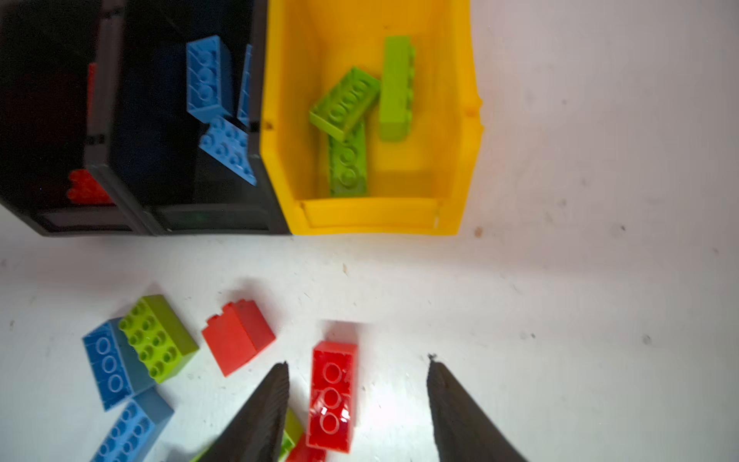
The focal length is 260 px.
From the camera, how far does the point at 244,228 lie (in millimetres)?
201

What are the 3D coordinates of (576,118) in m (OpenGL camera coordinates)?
(0.172, 0.081, -0.200)

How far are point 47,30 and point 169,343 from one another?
0.28m

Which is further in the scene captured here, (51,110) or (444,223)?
(51,110)

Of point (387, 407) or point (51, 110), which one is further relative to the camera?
point (51, 110)

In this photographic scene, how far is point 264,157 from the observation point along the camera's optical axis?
15.4 centimetres

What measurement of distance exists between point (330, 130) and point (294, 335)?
159 millimetres

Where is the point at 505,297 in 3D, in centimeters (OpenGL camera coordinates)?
(11.4, -4.8, -19.5)

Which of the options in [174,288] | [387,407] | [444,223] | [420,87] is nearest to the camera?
[444,223]

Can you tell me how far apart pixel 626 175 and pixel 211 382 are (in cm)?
36.5

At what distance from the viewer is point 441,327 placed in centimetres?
20.0

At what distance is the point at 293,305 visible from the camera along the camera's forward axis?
22.2 centimetres

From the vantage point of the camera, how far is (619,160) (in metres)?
0.19

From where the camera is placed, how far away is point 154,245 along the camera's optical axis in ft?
0.83

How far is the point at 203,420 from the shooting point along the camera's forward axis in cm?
22.5

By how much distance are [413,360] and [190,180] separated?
0.24 meters

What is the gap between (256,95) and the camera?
15.9 centimetres
